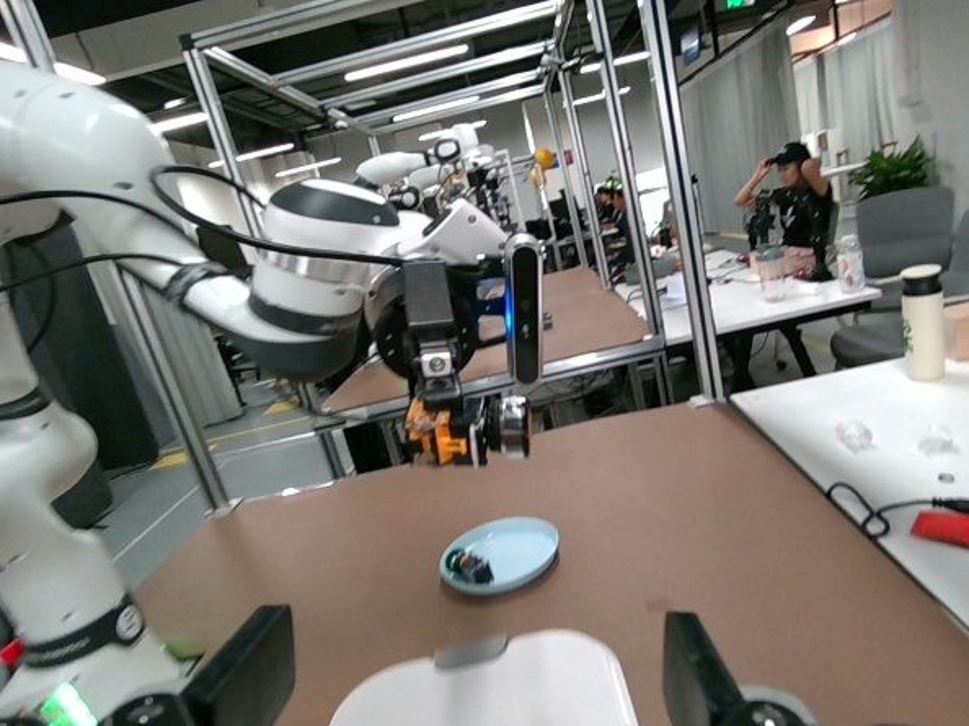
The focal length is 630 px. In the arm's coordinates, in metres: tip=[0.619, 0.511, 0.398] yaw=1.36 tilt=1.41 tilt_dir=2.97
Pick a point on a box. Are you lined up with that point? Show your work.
Box: pixel (490, 717)
Going straight down, the gripper lands: below the picture
Error right in the picture ≈ -0.073 m
Error up in the picture ≈ 0.241 m
Picture right, in the arm's axes = (cos(yaw), sin(yaw)) = (cos(1.36), sin(1.36)) = (0.209, 0.978)
Picture up, in the arm's axes = (-sin(yaw), cos(yaw)) = (-0.978, 0.209)
Move = error right · picture right + error up · picture up = -0.073 · (0.209, 0.978) + 0.241 · (-0.978, 0.209) = (-0.251, -0.021) m
Goal = tip + move = (0.619, 0.511) + (-0.251, -0.021) = (0.368, 0.490) m
Distance to move = √((-0.251)² + (-0.021)²) = 0.252 m
Lined up (within 0.02 m)? 0.252 ≥ 0.02, so no
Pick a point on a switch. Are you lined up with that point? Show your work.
Switch: pixel (462, 431)
Going straight down, the gripper lands: below the picture
Error right in the picture ≈ -0.044 m
Error up in the picture ≈ 0.303 m
Picture right, in the arm's axes = (cos(yaw), sin(yaw)) = (cos(1.36), sin(1.36)) = (0.209, 0.978)
Picture up, in the arm's axes = (-sin(yaw), cos(yaw)) = (-0.978, 0.209)
Move = error right · picture right + error up · picture up = -0.044 · (0.209, 0.978) + 0.303 · (-0.978, 0.209) = (-0.306, 0.020) m
Goal = tip + move = (0.619, 0.511) + (-0.306, 0.020) = (0.313, 0.531) m
Distance to move = √((-0.306)² + 0.020²) = 0.307 m
Lined up (within 0.02 m)? 0.307 ≥ 0.02, so no
